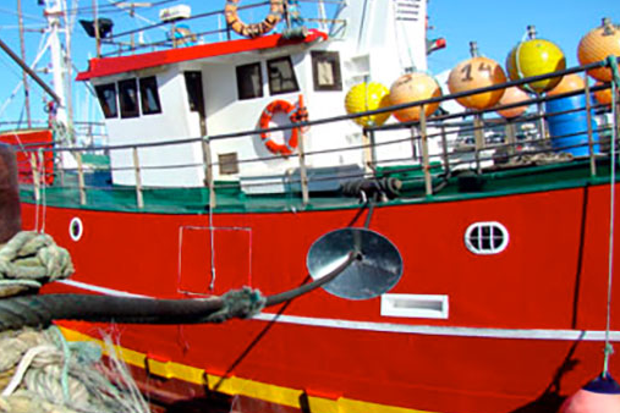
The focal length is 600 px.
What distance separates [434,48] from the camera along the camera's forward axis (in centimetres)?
1162

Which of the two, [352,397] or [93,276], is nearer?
[352,397]

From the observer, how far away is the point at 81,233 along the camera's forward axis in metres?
7.81

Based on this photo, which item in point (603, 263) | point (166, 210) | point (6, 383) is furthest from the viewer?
point (166, 210)

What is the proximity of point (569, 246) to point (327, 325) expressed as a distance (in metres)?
2.20

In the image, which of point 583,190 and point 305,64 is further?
point 305,64

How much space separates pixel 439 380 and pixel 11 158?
4276mm

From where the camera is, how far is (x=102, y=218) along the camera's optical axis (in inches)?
296

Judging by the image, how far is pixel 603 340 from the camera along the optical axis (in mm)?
4323

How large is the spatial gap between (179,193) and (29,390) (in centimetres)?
722

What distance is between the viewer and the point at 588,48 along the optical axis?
5189 millimetres

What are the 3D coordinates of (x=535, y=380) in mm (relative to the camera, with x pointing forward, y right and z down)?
(4599, 1665, 1289)

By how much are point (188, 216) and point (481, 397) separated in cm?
347

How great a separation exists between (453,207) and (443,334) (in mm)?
1028

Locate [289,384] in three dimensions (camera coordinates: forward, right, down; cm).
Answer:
(587, -20, 171)

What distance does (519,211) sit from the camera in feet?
15.2

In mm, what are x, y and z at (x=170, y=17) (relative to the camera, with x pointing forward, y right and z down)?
(9685, -2274, -3082)

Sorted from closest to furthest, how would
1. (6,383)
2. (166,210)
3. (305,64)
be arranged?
(6,383)
(166,210)
(305,64)

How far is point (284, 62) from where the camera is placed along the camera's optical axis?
8.55 meters

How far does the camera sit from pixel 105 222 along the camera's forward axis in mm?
7468

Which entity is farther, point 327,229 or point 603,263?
point 327,229

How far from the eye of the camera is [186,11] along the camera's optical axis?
978 cm

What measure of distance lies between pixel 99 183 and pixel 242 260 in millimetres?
6889
